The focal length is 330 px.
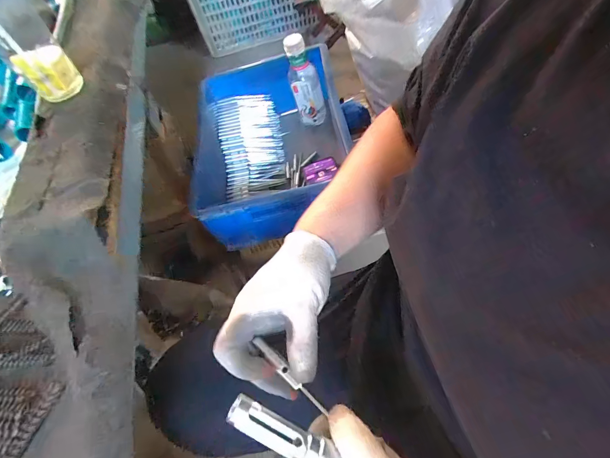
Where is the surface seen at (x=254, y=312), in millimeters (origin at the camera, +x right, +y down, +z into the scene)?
(-39, 64, 255)

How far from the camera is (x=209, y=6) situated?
2020 mm

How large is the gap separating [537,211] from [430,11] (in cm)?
42.9

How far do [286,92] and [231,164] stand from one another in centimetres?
24.7

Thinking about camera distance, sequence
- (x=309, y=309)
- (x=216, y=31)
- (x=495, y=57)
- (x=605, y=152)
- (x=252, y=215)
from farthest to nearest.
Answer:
1. (x=216, y=31)
2. (x=252, y=215)
3. (x=309, y=309)
4. (x=495, y=57)
5. (x=605, y=152)

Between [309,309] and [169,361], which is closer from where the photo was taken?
[309,309]

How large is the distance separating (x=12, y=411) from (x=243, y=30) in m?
2.334

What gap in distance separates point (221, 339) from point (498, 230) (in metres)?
0.203

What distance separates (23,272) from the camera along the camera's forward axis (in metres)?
0.310

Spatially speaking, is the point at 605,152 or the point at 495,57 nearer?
the point at 605,152

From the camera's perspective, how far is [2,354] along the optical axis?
0.294 m

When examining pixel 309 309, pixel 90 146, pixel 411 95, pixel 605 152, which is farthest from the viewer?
pixel 90 146

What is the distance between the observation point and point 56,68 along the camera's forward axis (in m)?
0.448

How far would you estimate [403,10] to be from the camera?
49.3 cm

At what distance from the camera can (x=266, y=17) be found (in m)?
2.015

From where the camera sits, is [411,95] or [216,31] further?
[216,31]

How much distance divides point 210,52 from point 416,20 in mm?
2058

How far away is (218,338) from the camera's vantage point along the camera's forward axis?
25.2 cm

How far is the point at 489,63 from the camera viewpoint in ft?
0.639

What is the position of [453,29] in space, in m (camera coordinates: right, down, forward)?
(0.104, -0.140, 0.233)

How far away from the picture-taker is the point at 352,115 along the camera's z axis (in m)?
0.854

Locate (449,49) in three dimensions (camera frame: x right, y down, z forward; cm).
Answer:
(10.1, -12.6, 23.4)
